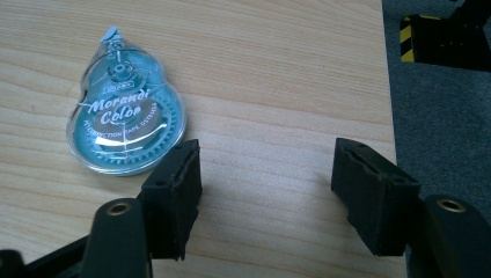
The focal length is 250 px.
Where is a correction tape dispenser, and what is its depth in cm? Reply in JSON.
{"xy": [126, 125], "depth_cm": 10.7}
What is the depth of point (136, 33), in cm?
16.4
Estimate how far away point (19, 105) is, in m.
0.13
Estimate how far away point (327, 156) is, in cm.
11.7
